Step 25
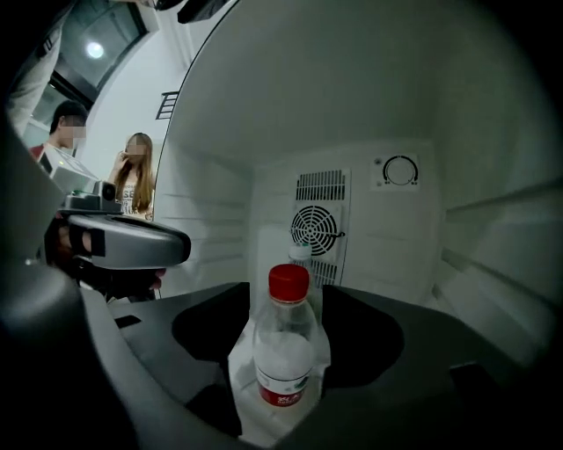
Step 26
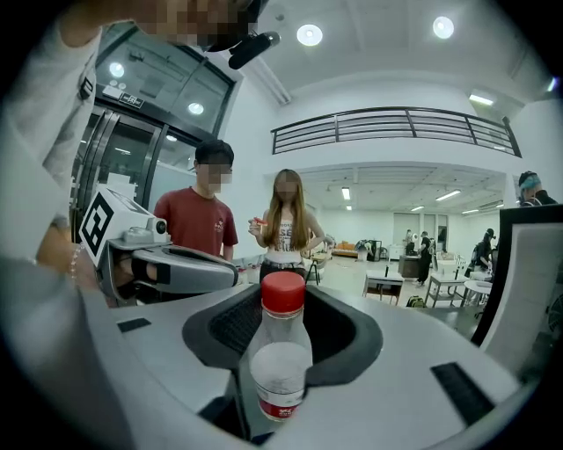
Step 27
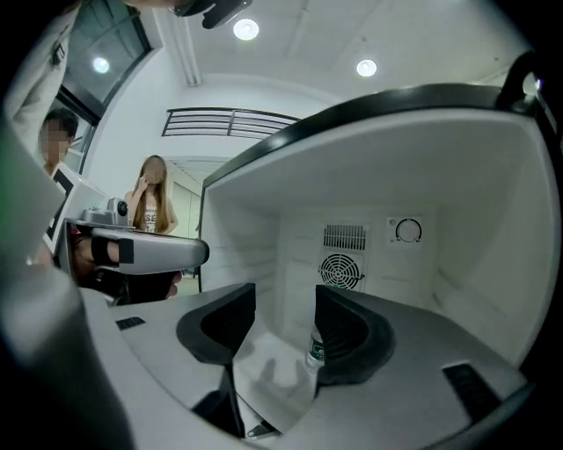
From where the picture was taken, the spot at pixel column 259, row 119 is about 238.5 centimeters away.
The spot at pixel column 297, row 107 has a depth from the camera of 261.6 centimeters.
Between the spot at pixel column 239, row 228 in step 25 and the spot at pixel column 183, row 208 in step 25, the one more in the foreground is the spot at pixel column 183, row 208 in step 25.
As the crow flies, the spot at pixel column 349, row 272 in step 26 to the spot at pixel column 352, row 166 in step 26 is 303.2 centimeters.
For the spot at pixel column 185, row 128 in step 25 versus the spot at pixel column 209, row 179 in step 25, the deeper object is the spot at pixel column 209, row 179 in step 25.
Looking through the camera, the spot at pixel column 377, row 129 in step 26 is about 182.3 centimeters away.
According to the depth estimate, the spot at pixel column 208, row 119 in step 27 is 216.6 centimeters from the camera.
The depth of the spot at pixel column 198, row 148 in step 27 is 202.1 centimeters.
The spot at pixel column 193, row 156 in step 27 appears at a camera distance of 201.3 centimeters.
